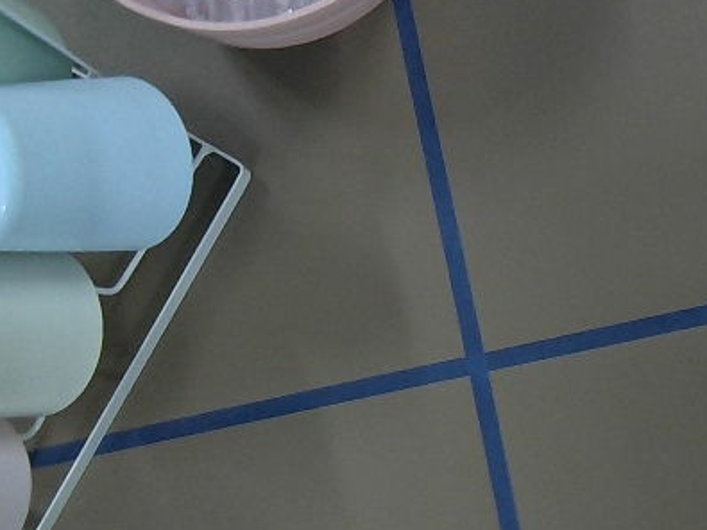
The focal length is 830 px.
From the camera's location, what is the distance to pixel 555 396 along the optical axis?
414 millimetres

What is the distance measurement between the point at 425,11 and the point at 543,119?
0.287ft

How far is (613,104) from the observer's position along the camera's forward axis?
42.7 centimetres

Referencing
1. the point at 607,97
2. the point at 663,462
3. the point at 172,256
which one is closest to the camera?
the point at 663,462

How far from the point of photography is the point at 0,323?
331mm

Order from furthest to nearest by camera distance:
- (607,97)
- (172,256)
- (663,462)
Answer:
(172,256) → (607,97) → (663,462)

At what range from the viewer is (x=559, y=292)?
1.380ft

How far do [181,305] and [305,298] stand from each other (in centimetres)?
6.7

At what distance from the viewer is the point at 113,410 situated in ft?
1.49

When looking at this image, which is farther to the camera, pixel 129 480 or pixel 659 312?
pixel 129 480

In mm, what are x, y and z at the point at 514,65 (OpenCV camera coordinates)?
(86, -106, 440)

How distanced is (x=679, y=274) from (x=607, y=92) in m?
0.10

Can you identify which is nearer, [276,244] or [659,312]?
[659,312]

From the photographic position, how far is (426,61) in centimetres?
44.9

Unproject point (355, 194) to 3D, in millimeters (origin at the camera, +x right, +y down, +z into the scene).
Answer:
(1, -38, 447)

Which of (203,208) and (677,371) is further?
(203,208)

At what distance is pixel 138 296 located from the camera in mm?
460

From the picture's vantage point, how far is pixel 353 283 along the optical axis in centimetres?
44.1

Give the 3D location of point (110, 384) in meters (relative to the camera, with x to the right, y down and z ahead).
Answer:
(-0.129, 0.064, 0.457)

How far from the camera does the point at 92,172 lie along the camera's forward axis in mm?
330

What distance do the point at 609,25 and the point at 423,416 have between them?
227mm

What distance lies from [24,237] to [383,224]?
0.18m
